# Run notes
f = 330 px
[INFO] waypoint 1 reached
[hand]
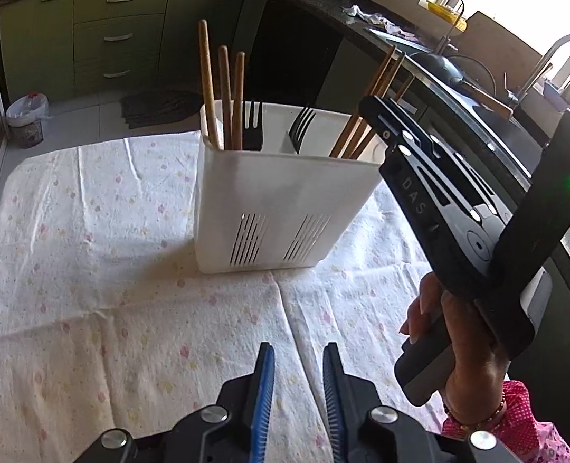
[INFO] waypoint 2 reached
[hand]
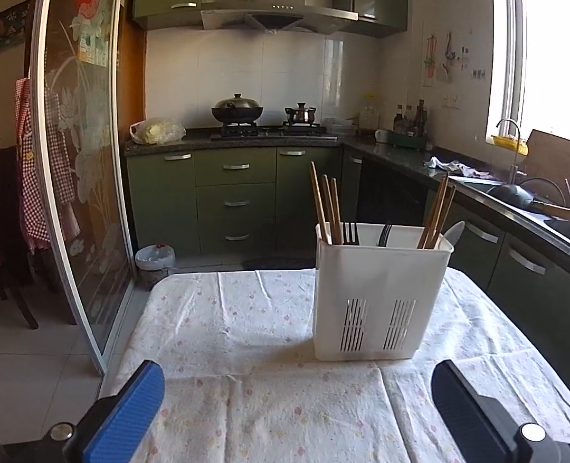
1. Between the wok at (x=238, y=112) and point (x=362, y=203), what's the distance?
932 millimetres
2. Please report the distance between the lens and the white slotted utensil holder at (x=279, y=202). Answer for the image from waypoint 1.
245 millimetres
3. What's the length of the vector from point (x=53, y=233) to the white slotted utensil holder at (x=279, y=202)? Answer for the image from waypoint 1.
255 millimetres
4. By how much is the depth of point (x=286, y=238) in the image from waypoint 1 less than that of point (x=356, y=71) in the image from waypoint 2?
2000 millimetres
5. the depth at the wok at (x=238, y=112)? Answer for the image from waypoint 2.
1896 millimetres
